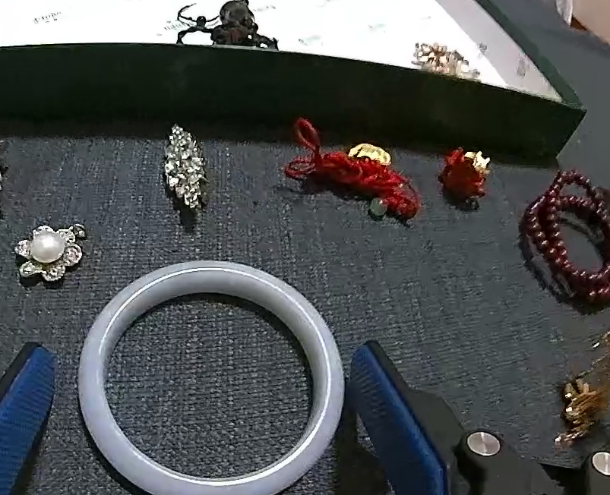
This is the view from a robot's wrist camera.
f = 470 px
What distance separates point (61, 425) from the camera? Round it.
The camera is 0.10 metres from point (61, 425).
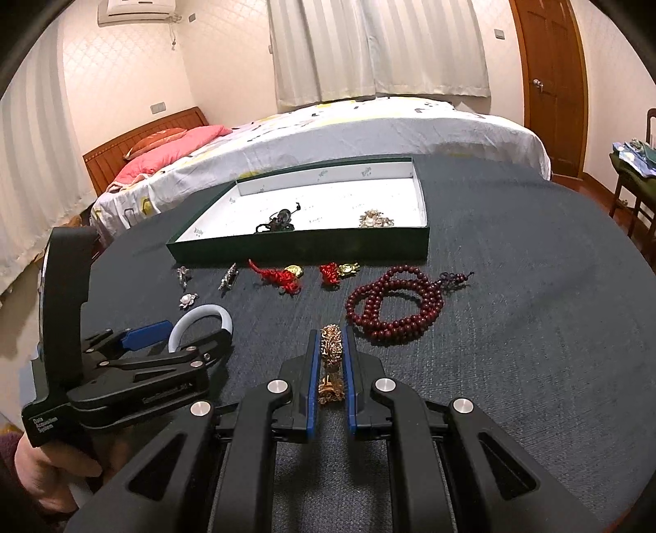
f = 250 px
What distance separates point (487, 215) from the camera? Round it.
The camera is 0.26 metres from point (487, 215).
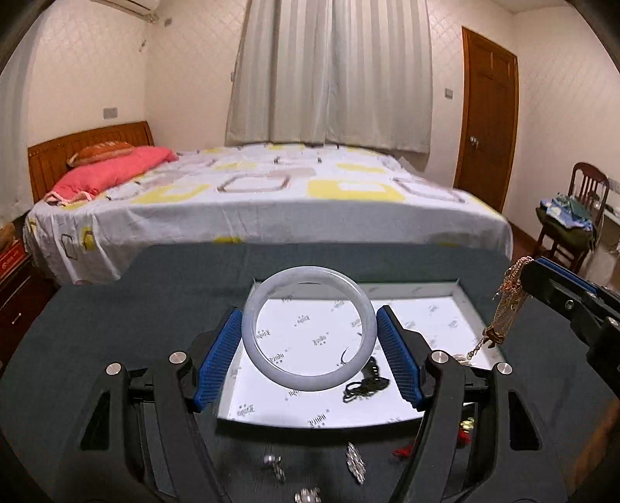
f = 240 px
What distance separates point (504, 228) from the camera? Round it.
The camera is 0.55 metres from point (504, 228).
